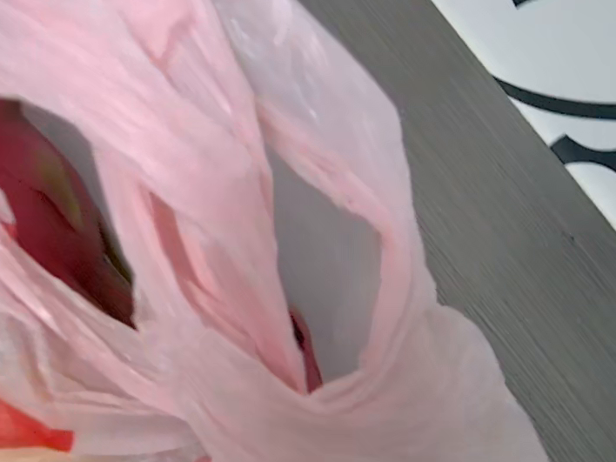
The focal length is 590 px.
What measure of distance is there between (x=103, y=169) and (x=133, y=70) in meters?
0.02

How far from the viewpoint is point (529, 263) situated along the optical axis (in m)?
0.45

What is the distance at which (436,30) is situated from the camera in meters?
0.52

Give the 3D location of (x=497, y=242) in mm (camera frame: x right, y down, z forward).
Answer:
(123, 9, 444)

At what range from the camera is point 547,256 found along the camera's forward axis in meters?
0.46

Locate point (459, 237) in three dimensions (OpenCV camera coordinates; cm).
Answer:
(9.6, 0.6, 43.0)

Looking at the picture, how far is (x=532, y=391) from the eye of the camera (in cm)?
40.0

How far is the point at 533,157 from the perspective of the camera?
502 mm

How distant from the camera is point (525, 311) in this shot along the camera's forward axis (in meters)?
0.43

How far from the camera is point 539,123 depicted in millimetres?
555

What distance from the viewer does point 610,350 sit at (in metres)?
0.45

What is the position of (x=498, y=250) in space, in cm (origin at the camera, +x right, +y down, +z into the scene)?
(12.3, 1.4, 44.2)

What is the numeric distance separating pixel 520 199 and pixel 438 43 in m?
0.14

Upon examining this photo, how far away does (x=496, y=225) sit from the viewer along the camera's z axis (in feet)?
1.48
